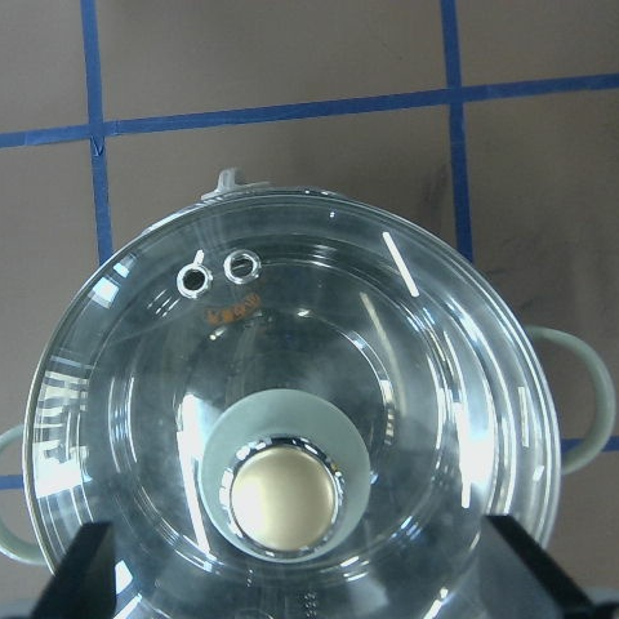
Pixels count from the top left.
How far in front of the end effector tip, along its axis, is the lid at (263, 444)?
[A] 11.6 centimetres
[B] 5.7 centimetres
B
